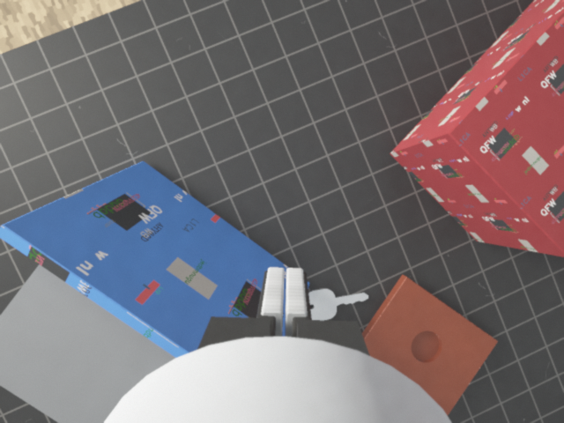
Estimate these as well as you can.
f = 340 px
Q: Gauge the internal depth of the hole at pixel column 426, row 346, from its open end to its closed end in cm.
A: 0.4
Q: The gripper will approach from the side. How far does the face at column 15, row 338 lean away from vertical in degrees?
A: 90
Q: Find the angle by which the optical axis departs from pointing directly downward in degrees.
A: 5
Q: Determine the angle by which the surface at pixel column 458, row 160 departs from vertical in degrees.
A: 0
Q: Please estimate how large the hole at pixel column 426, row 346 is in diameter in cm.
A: 2.6
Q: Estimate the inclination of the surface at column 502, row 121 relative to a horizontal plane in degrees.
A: 0
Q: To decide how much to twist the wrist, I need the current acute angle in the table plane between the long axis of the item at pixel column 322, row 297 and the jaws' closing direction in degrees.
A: 10
